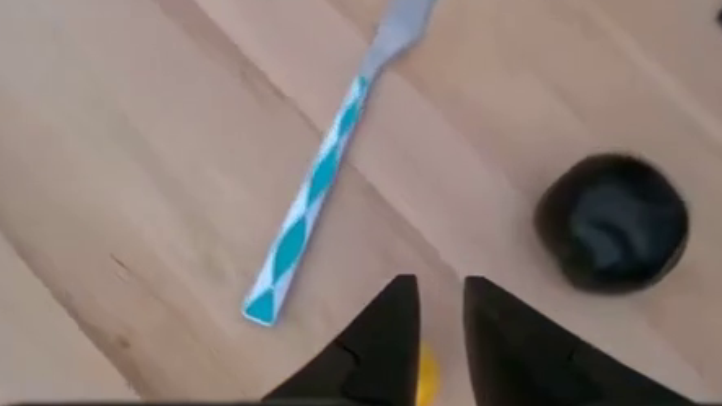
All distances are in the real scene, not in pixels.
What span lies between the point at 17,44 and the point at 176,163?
0.331ft

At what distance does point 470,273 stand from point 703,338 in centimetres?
10.6

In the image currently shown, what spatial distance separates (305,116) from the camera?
0.250m

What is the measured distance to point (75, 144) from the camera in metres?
0.255

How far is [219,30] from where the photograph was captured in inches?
10.25

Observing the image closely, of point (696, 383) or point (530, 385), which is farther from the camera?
point (696, 383)

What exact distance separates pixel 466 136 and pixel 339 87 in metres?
0.064

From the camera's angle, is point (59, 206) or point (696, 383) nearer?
point (696, 383)

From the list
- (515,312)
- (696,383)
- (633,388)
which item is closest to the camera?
(633,388)

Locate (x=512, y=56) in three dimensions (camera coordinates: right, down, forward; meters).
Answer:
(0.073, -0.070, 0.249)

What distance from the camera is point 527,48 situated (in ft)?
0.817

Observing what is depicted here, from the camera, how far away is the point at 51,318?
0.241m

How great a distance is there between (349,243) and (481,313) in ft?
0.502

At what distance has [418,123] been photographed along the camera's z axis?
246 mm

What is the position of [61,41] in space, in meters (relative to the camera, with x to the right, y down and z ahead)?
(-0.144, -0.078, 0.264)

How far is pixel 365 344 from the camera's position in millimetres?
73

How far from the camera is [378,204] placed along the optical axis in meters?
0.240
